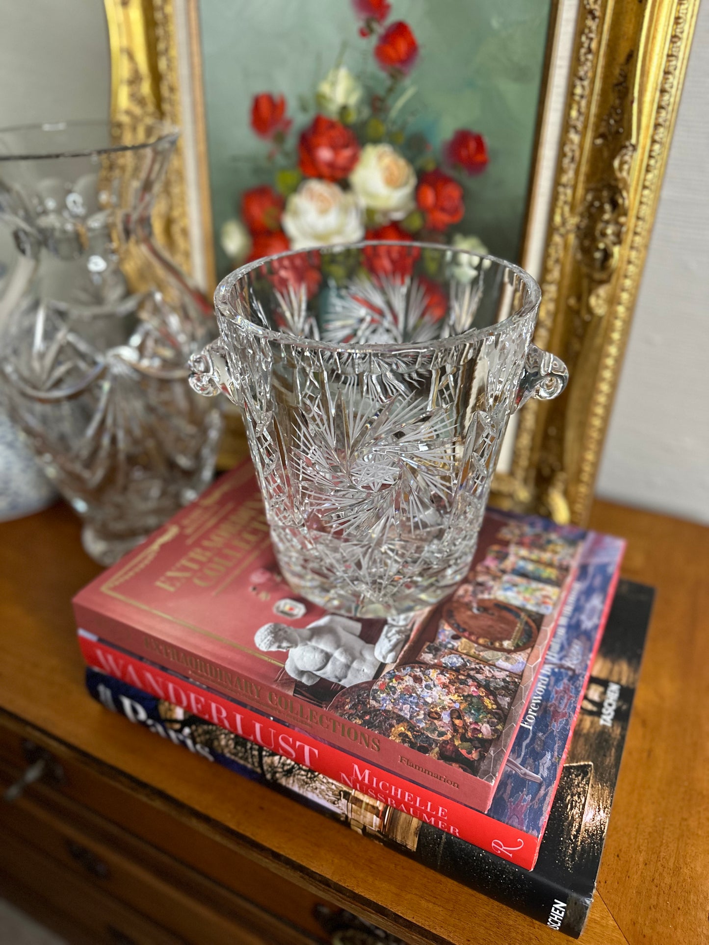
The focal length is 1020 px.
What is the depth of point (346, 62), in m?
0.68
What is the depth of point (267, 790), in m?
0.61
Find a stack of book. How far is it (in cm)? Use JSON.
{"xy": [390, 691], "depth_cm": 56.8}
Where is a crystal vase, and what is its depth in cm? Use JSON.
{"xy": [375, 409], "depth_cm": 52.8}
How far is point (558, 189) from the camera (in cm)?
65.4
